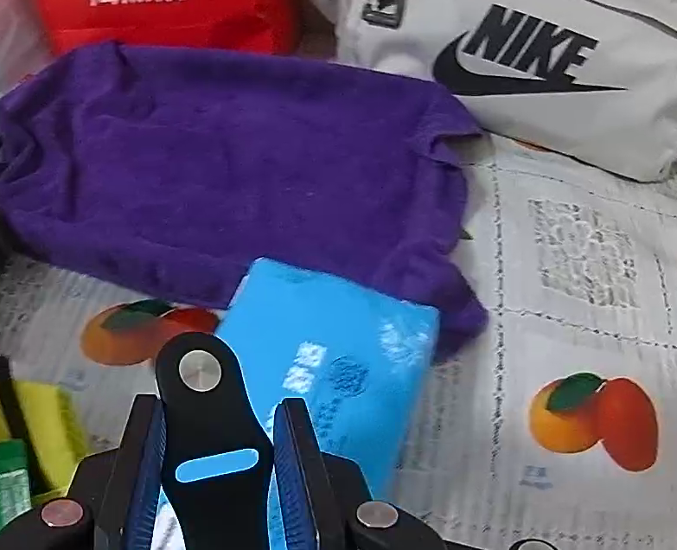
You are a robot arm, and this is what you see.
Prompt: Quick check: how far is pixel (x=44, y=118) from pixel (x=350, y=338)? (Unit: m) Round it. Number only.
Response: 0.33

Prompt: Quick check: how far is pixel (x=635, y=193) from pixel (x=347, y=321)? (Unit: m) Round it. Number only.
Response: 0.29

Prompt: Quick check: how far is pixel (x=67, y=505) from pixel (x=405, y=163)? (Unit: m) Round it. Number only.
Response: 0.32

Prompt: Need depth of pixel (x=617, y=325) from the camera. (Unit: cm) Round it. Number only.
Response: 29

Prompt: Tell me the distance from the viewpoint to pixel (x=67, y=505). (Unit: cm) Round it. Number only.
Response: 7

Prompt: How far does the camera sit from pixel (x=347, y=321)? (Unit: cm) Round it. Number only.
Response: 22

